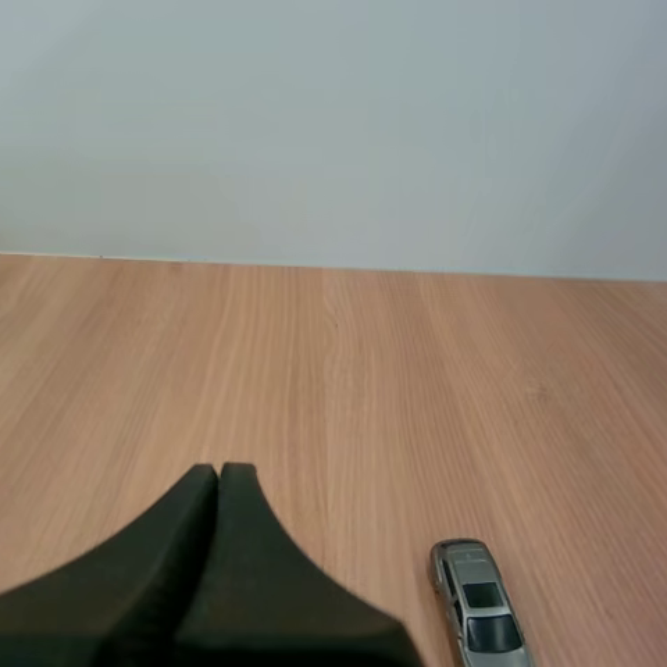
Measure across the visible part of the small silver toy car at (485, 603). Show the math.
Physical size ≈ 2.4 cm
Edge pixels: (449, 615), (508, 597)
Size in pixels = √((508 - 449)² + (615 - 597)²) = 62 px
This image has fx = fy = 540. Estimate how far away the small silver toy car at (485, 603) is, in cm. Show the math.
Depth = focal length × physical size / size in pixels = 540 × 2.4 / 62 = 20.9 cm
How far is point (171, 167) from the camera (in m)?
0.442
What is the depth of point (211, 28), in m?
0.383
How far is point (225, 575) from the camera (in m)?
0.068
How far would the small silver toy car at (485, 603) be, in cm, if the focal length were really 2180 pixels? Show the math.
Depth = focal length × physical size / size in pixels = 2180 × 2.4 / 62 = 84.4 cm
